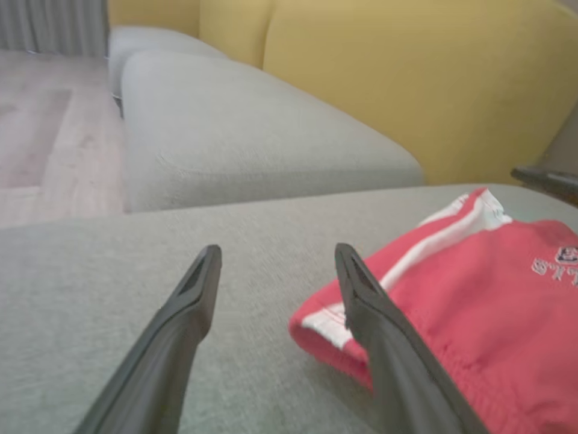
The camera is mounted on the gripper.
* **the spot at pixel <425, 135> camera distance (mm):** 685
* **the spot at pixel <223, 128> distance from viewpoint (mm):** 500
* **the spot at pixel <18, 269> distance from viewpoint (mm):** 164
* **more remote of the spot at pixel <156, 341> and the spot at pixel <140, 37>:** spot at pixel <140, 37>
